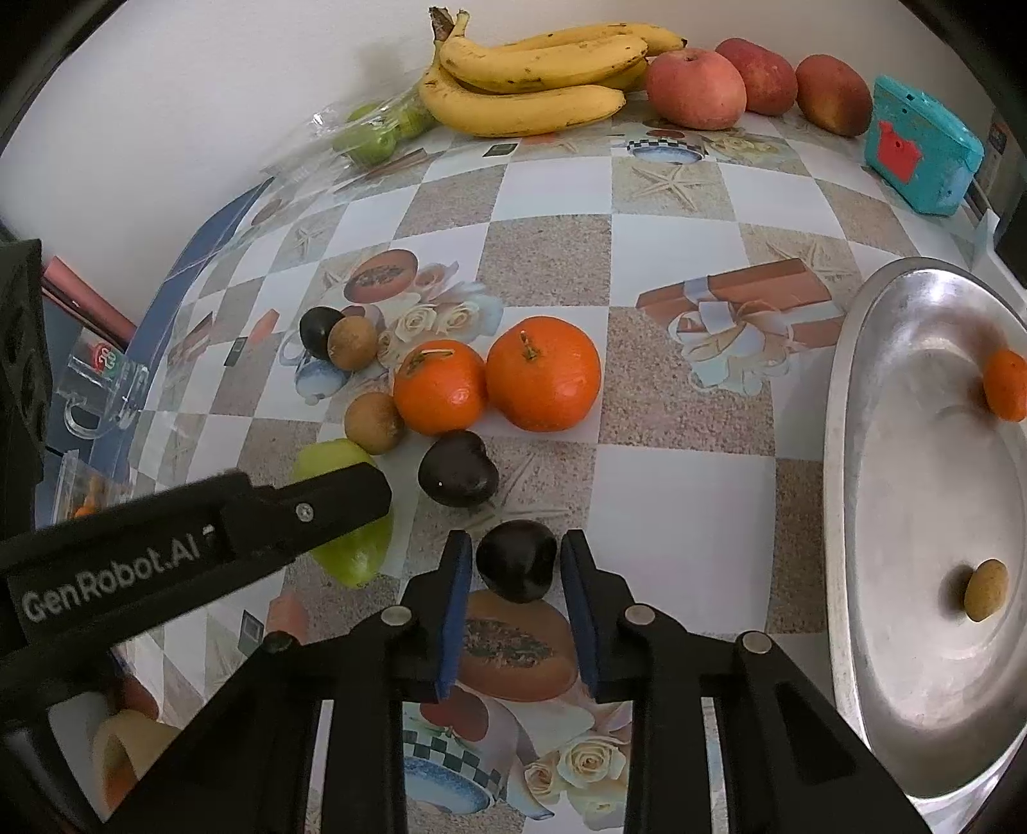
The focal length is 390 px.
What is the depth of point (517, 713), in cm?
11.1
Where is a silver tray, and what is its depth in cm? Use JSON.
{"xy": [841, 450], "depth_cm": 8.2}
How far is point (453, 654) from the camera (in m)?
0.08
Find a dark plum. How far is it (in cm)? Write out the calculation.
Pixel: (517, 560)
Edges: (509, 601), (520, 519)
Span in pixels = sqrt((520 - 509)**2 + (601 - 519)**2) = 83 px
Real span ~ 2.6 cm
Depth = focal length * real span / span in pixels = 390 * 2.6 / 83 = 12.2 cm
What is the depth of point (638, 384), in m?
0.14
